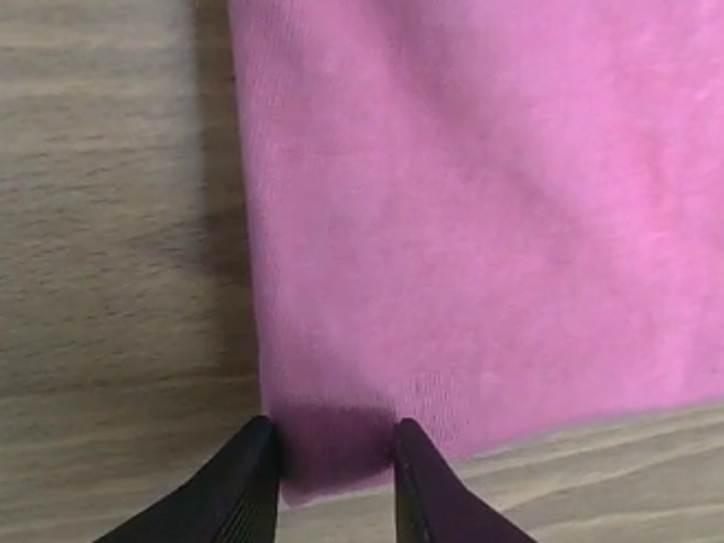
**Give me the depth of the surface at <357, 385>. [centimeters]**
around 15.6 centimeters

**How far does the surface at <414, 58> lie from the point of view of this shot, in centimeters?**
around 14.0 centimeters

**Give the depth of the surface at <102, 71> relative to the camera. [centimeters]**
around 12.6 centimeters

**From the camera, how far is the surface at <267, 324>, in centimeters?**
around 14.6 centimeters

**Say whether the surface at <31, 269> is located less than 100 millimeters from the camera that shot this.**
no

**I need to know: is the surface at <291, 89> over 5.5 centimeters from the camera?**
yes

